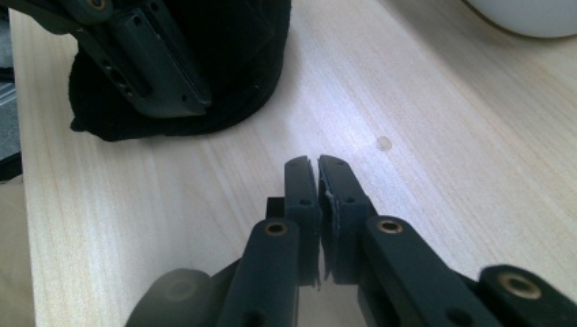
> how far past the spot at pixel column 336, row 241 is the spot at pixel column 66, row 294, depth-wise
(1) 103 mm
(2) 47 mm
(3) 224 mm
(2)
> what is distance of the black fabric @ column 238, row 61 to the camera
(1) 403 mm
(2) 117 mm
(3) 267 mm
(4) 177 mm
(2)
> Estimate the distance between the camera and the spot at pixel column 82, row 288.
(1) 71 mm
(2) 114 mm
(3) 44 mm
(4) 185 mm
(2)
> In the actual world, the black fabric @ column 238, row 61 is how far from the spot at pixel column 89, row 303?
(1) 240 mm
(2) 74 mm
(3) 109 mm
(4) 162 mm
(3)
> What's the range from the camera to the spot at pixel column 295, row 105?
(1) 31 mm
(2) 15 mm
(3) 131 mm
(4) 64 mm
(3)
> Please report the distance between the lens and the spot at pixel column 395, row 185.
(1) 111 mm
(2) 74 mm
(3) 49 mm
(1)
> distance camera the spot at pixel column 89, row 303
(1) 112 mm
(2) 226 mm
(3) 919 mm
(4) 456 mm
(1)
